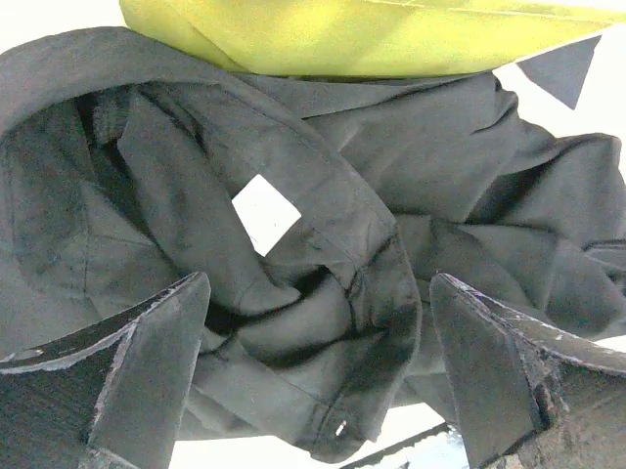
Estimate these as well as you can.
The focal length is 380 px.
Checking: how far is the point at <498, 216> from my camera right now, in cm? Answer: 27.7 cm.
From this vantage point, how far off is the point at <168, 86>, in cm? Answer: 16.1 cm.
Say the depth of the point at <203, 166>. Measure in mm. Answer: 174 mm.
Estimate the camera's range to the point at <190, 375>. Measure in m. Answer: 0.128 m.
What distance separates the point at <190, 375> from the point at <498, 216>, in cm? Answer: 23.7 cm.
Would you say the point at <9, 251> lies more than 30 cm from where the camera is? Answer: Nope.
